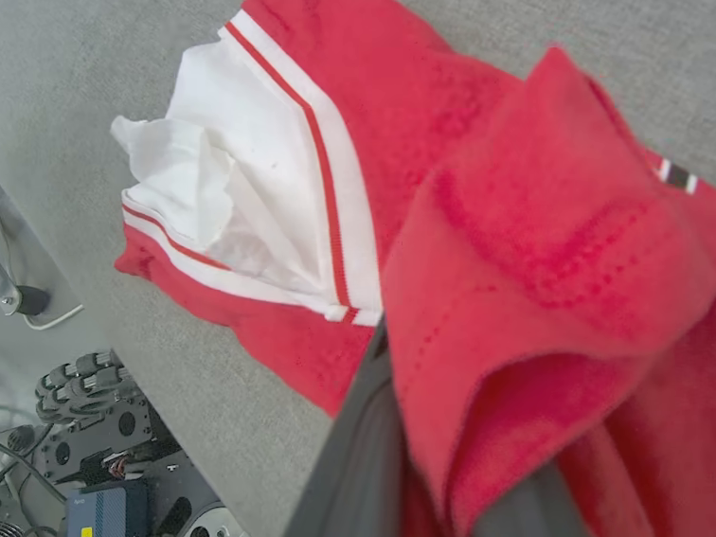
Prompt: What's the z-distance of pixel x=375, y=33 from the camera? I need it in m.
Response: 0.185 m

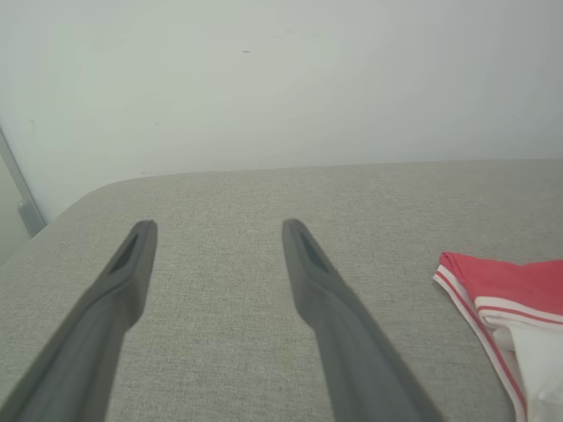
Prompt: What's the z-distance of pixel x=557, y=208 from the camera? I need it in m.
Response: 0.353 m

